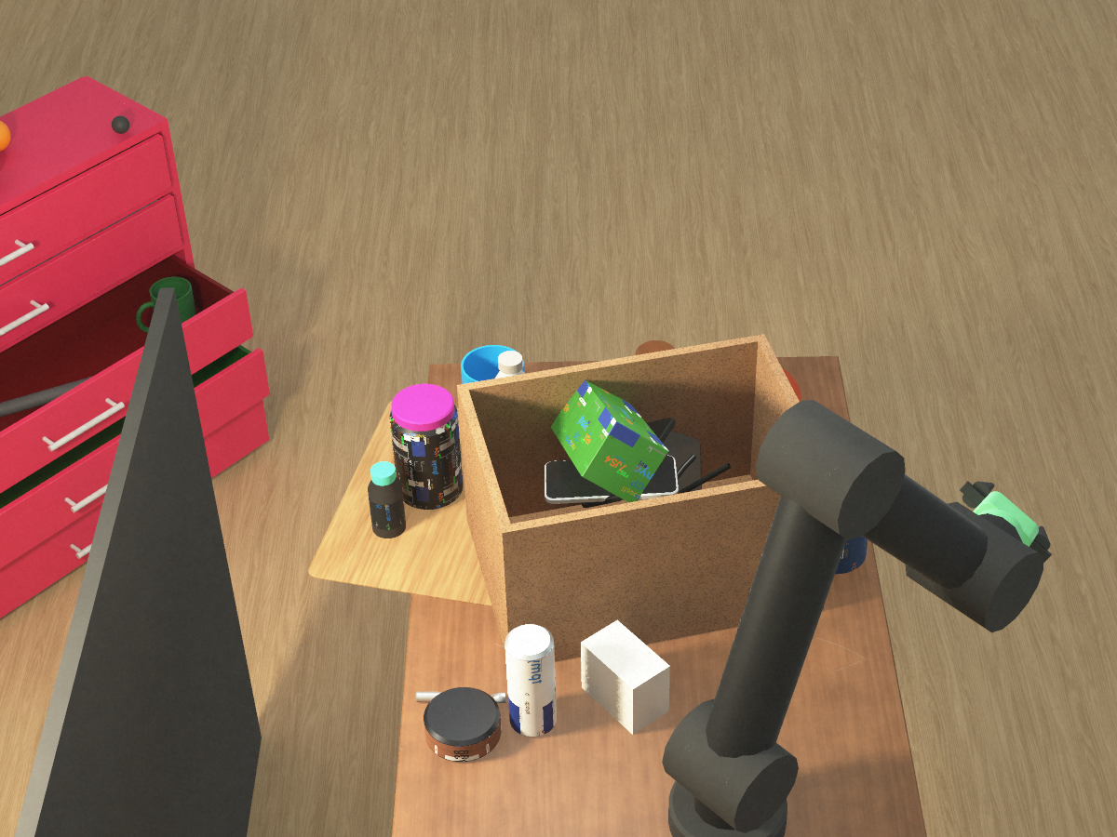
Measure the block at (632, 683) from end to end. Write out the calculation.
Physical size ≈ 12.2 cm
Opposite edges: (585, 640), (665, 713)
Apparent size = √((665 - 585)² + (713 - 640)²) = 108 px
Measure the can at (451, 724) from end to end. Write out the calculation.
Physical size ≈ 8.4 cm
Opposite edges: (423, 724), (500, 724)
Apparent size = 500 - 423 = 77 px
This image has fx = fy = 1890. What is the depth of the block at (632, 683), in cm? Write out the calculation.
Distance from the camera = focal length · physical size / apparent size = 1890 · 12.2 / 108 = 213.5 cm
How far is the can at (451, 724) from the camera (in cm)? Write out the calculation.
Distance from the camera = focal length · physical size / apparent size = 1890 · 8.4 / 77 = 206.2 cm
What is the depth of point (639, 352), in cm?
240.6
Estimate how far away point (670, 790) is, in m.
2.004
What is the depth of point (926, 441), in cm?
367.6
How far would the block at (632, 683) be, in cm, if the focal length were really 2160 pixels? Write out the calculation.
Distance from the camera = focal length · physical size / apparent size = 2160 · 12.2 / 108 = 244.0 cm
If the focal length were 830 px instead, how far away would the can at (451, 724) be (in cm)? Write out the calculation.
Distance from the camera = focal length · physical size / apparent size = 830 · 8.4 / 77 = 90.5 cm
